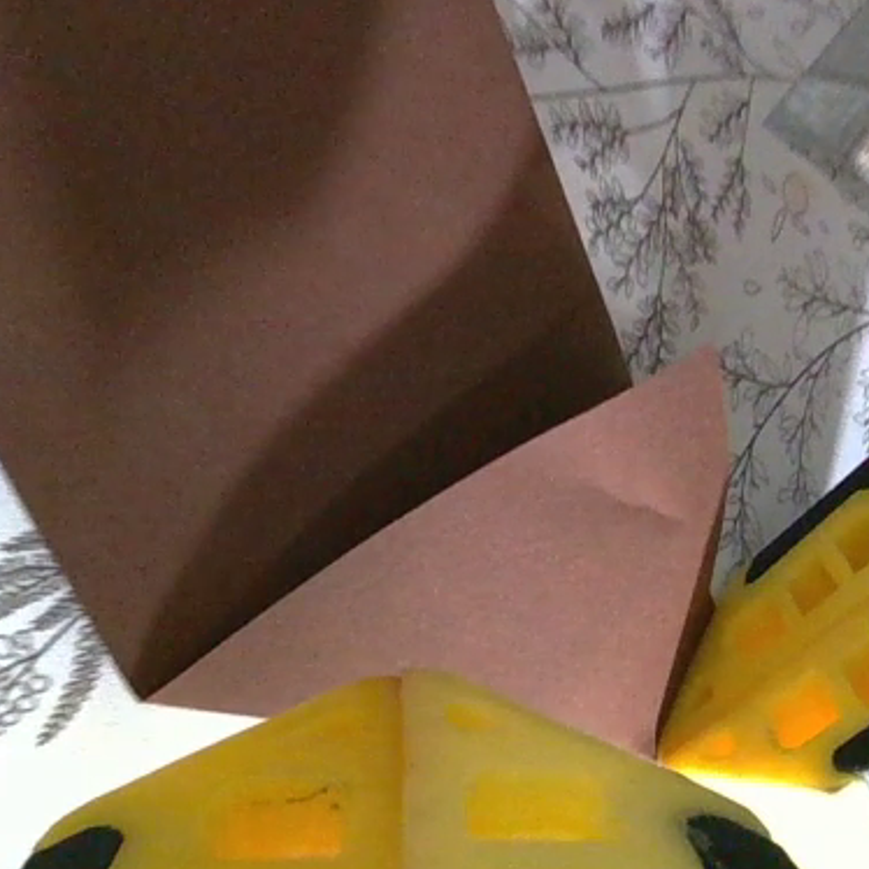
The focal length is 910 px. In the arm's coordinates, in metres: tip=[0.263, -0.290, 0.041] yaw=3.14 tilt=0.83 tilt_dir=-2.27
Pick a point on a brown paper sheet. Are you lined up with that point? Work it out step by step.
Brown paper sheet: pixel (547, 579)
Where the gripper would land if it went straight down: (289, 688)
Gap right in the image ≈ 0.041 m
Gap up in the image ≈ 0.011 m
Image right, in the arm's axes = (cos(yaw), sin(yaw)) = (cos(3.14), sin(3.14)) = (-1.000, 0.002)
Image up, in the arm's axes = (-sin(yaw), cos(yaw)) = (-0.002, -1.000)
Move = gap right * image right + gap up * image up = 0.041 * (-1.000, 0.002) + 0.011 * (-0.002, -1.000) = (-0.041, -0.011) m
New position = tip + move = (0.263, -0.290) + (-0.041, -0.011) = (0.222, -0.301) m
Distance to move = sqrt((-0.041)^2 + (-0.011)^2) = 0.042 m
Lined up (within 0.02 m)? 0.042 >= 0.02, so no
